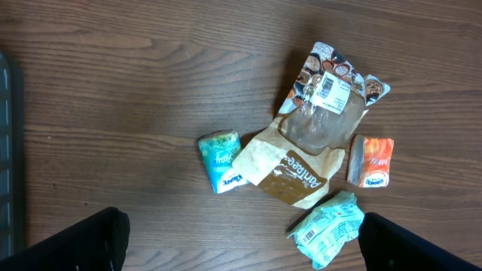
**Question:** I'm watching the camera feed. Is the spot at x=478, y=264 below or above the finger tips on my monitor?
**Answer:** below

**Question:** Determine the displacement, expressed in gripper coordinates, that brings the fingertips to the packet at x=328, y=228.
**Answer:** right: 12.8 centimetres, down: 20.8 centimetres, forward: 19.3 centimetres

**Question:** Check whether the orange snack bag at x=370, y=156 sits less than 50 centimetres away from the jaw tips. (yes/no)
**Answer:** yes

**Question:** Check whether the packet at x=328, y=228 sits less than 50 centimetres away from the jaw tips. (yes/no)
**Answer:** yes

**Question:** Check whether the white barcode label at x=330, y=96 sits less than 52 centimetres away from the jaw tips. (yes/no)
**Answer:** yes

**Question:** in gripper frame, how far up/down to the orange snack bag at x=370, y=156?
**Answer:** down: 10.9 centimetres

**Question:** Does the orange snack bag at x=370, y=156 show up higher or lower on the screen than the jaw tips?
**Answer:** higher

